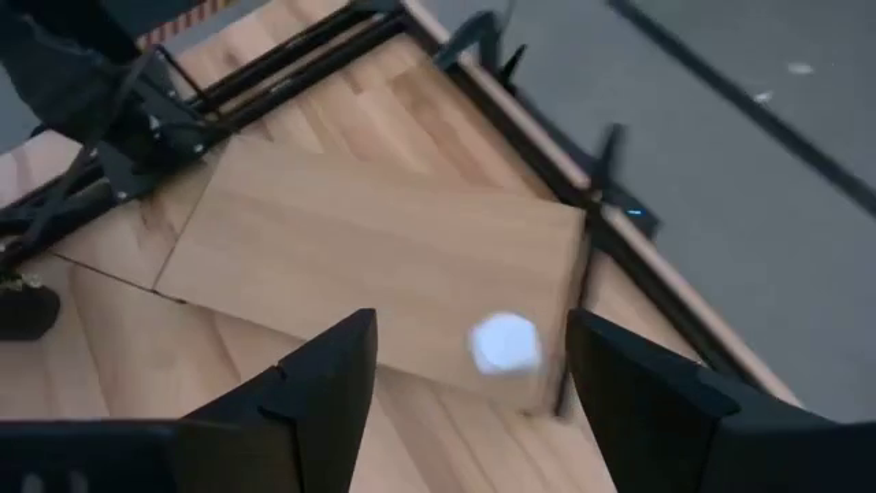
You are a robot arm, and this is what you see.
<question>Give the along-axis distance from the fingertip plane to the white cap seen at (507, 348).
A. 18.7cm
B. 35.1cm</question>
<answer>A</answer>
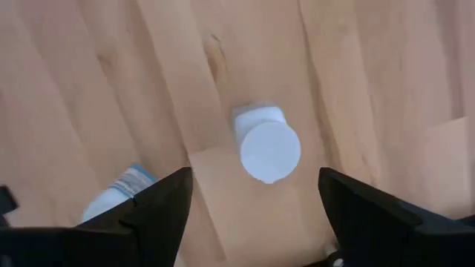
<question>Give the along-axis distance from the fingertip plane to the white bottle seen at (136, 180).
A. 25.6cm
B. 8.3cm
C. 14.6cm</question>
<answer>B</answer>
